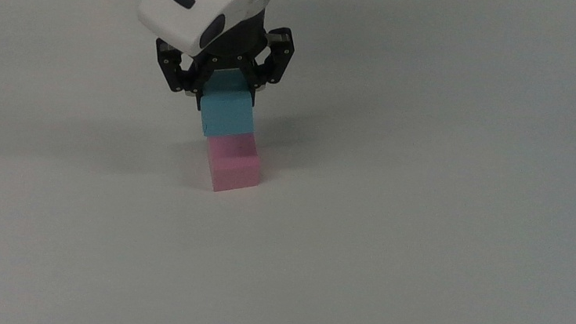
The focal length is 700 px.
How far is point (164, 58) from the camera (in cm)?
69.6
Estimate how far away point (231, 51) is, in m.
0.662
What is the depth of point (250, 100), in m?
0.789
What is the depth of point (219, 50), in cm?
66.0
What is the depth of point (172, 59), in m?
0.705
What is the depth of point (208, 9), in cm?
57.9
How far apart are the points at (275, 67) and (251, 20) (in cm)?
10.1
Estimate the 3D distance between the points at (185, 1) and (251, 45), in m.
0.102
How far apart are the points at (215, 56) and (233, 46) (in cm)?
4.2
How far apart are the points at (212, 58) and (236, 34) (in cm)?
5.8
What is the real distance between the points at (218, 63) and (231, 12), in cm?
11.4
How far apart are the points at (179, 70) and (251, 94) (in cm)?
8.3
